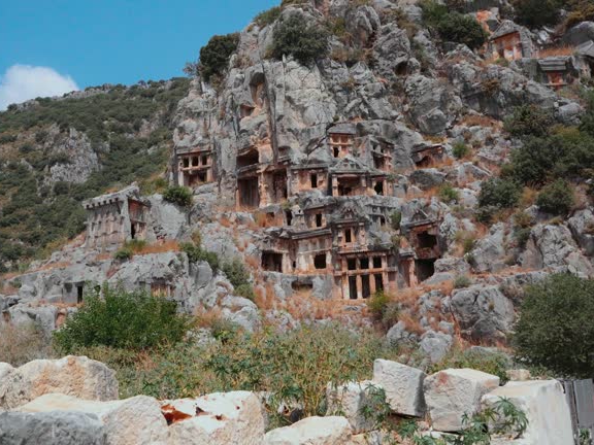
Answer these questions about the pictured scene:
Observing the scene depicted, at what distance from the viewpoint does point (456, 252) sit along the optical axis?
127ft

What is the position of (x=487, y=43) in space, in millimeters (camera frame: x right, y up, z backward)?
(17774, 16757, -57216)

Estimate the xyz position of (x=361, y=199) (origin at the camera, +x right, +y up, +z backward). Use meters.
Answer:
(4.61, 1.67, -43.45)

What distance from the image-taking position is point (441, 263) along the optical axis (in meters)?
38.1

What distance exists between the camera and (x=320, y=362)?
9226 millimetres

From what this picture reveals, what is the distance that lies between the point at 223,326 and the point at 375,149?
25180mm

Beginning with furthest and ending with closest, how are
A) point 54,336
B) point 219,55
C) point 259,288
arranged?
point 219,55
point 259,288
point 54,336

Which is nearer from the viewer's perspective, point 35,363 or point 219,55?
point 35,363

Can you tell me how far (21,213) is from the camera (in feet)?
240

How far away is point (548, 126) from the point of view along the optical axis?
154 ft

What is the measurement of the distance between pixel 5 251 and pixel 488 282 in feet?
172

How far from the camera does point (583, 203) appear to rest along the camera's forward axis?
37.5 m

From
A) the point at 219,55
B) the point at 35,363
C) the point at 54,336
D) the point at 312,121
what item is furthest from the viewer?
the point at 219,55

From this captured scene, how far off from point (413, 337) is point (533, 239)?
10.2 m

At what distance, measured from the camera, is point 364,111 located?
5051 cm

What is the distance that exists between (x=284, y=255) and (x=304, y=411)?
114 ft

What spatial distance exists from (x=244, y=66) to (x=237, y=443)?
49.7 metres

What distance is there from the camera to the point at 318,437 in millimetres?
6427

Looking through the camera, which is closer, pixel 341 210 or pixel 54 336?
pixel 54 336

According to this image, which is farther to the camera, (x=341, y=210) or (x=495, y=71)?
(x=495, y=71)

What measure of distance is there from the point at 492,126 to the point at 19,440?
4986cm

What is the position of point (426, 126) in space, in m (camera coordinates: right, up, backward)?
(10.78, 8.06, -50.78)

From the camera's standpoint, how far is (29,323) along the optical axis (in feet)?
99.0
